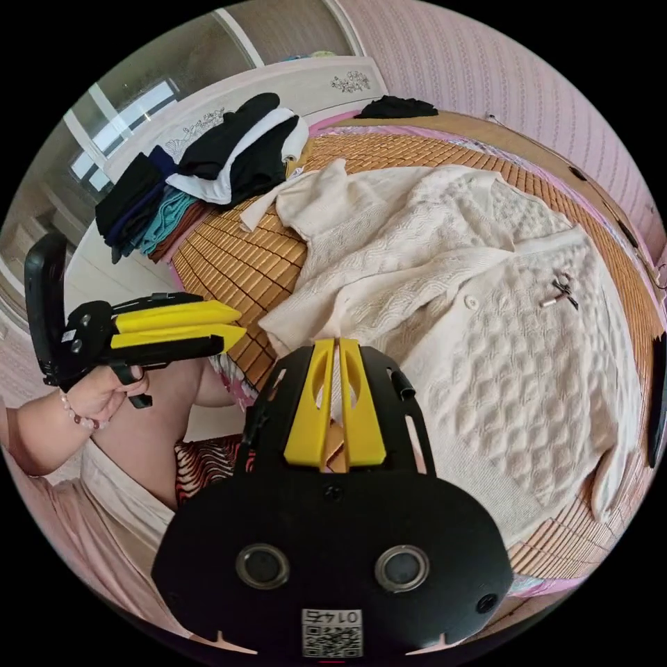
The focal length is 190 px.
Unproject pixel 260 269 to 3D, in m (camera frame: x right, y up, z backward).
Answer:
(-0.134, 0.124, -0.316)

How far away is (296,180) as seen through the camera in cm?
36.1

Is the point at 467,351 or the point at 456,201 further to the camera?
the point at 456,201

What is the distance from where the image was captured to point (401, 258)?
22.9 cm

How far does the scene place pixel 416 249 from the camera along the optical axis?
0.232 m

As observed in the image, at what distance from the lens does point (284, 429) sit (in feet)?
0.219

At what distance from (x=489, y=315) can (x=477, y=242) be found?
0.405 ft

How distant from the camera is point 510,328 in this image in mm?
171

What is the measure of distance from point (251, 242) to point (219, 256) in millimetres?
94

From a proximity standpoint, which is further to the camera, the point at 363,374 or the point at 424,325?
the point at 424,325

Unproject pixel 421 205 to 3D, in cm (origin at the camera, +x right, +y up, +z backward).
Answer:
(13.4, 21.1, -24.6)

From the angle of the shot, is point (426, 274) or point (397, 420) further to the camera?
point (426, 274)

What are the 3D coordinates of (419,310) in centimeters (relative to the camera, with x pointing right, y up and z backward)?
(9.0, 3.3, -20.0)

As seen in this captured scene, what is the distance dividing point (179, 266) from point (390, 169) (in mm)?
630

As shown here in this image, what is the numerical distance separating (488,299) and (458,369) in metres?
0.098

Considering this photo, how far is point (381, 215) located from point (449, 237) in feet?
0.364

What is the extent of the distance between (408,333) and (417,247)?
127mm

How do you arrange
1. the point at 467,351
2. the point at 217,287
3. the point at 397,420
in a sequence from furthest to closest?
the point at 217,287, the point at 467,351, the point at 397,420

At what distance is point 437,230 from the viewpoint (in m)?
0.236

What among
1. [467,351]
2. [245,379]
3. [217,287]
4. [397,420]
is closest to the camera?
[397,420]

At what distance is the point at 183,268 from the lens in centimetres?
43.9

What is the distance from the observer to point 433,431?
163mm

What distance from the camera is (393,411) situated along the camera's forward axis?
7.3 centimetres
